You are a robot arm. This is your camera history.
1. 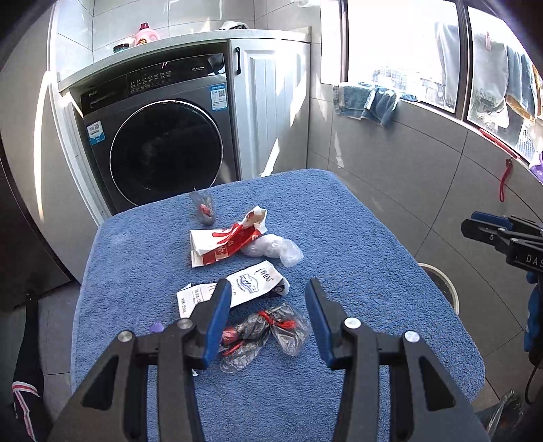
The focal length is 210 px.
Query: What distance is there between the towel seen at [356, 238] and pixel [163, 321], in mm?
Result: Approx. 328 millimetres.
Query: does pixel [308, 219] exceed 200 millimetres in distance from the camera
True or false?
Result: True.
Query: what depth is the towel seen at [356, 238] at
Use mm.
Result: Approx. 336 millimetres.
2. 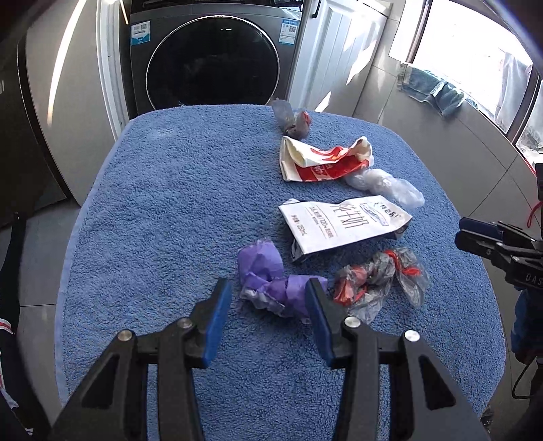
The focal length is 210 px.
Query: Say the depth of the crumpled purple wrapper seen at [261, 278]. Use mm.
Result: Approx. 135 millimetres.
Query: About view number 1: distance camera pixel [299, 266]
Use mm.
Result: Approx. 302 millimetres.
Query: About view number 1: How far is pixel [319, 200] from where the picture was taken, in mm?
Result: Approx. 418 millimetres.
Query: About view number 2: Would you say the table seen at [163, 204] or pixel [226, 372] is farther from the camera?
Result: The table seen at [163, 204].
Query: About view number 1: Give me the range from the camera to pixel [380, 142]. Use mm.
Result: Approx. 665 millimetres.
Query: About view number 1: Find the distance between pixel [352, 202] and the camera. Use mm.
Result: Approx. 408 millimetres.
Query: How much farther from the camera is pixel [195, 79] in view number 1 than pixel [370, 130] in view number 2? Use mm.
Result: 221 millimetres.
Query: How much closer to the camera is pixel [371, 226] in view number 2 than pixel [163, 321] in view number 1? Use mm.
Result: 65 millimetres.
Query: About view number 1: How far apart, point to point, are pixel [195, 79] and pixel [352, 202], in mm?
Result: Approx. 701 millimetres.
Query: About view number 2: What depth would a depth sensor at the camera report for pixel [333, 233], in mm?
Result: Approx. 158 millimetres.
